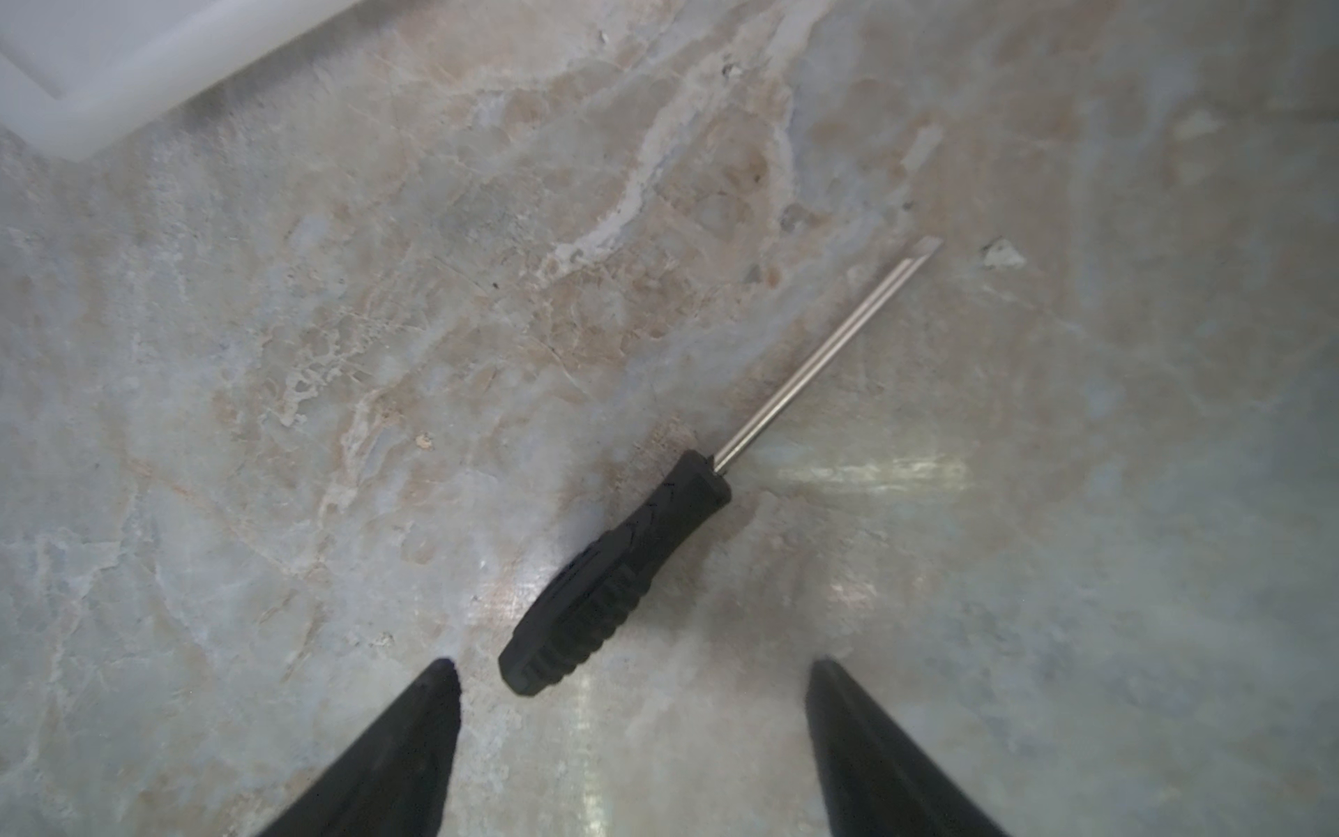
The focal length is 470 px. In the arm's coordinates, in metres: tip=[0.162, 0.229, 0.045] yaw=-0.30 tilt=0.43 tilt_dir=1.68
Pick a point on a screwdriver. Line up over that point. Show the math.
Screwdriver: pixel (615, 573)
Where the gripper would land: (676, 609)
Offset right in the picture ≈ -0.014 m
Offset up in the picture ≈ 0.014 m
Picture right, in the arm's axes = (cos(yaw), sin(yaw)) = (cos(-0.30), sin(-0.30)) = (0.955, -0.296)
Picture up, in the arm's axes = (-sin(yaw), cos(yaw)) = (0.296, 0.955)
Move = offset right × picture right + offset up × picture up = -0.014 × (0.955, -0.296) + 0.014 × (0.296, 0.955) = (-0.009, 0.018) m
New position = tip + move = (0.162, 0.229) + (-0.009, 0.018) = (0.153, 0.247) m
Distance to move = √((-0.009)² + 0.018²) = 0.02012 m
Lined up before moving (within 0.02 m)? 0.02012 ≥ 0.02, so no
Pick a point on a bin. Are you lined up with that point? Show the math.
Bin: pixel (109, 78)
Where the gripper would land: (676, 609)
Offset right in the picture ≈ -0.128 m
Offset up in the picture ≈ 0.122 m
Picture right, in the arm's axes = (cos(yaw), sin(yaw)) = (cos(-0.30), sin(-0.30)) = (0.955, -0.296)
Picture up, in the arm's axes = (-sin(yaw), cos(yaw)) = (0.296, 0.955)
Move = offset right × picture right + offset up × picture up = -0.128 × (0.955, -0.296) + 0.122 × (0.296, 0.955) = (-0.086, 0.154) m
New position = tip + move = (0.162, 0.229) + (-0.086, 0.154) = (0.076, 0.383) m
Distance to move = √((-0.086)² + 0.154²) = 0.176 m
Lined up (within 0.02 m)? 0.176 ≥ 0.02, so no
